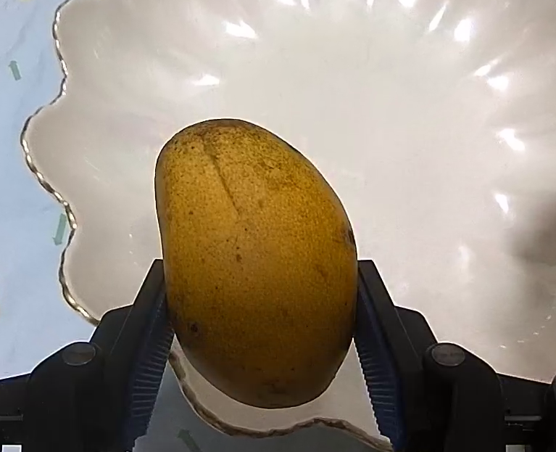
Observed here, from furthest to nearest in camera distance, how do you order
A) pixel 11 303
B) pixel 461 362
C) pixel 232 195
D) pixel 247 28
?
pixel 247 28, pixel 11 303, pixel 232 195, pixel 461 362

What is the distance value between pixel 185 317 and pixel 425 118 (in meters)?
0.179

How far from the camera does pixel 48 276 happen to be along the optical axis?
0.199 meters

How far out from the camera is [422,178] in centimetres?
21.6

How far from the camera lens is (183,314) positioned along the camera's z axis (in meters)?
0.099

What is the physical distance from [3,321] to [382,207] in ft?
0.644

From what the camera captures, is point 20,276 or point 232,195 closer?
point 232,195

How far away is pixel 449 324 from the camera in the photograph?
18.8 centimetres

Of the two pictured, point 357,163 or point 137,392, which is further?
point 357,163

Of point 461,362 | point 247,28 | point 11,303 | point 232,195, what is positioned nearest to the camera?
point 461,362

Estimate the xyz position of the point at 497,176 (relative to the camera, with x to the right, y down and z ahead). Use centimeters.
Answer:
(11.7, -2.3, 21.6)

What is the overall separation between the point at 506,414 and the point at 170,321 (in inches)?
3.02

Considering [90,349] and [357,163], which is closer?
[90,349]

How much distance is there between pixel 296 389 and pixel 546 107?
20.9 centimetres

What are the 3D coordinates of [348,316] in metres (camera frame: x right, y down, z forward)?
(0.016, 0.022, 0.103)

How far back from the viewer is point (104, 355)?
79 mm

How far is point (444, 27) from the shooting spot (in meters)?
0.232

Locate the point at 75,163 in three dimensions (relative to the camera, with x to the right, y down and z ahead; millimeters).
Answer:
(-81, -23, 165)

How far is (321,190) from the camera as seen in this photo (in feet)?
0.351

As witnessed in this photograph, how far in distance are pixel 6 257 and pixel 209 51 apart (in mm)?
153

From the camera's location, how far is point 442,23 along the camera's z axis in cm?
23.2

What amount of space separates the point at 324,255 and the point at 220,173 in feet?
0.098

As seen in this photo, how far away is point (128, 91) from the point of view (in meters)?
0.196
